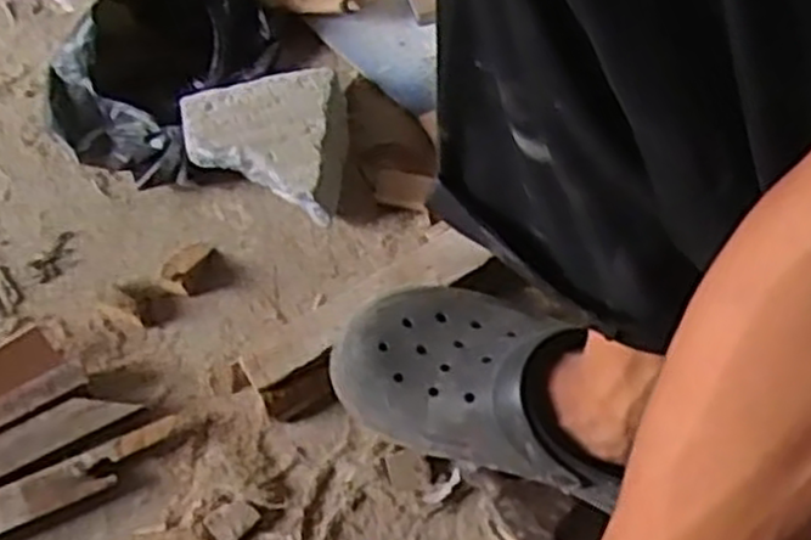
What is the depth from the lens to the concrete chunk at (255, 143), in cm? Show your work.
Edges: (185, 146), (349, 146)
Physical span across the line of sight ≈ 13.8 cm
Apparent span = 349 - 185 = 164 px
Focal length ≈ 930 px
Distance from the camera = focal length * physical span / apparent span = 930 * 13.8 / 164 = 78.3 cm
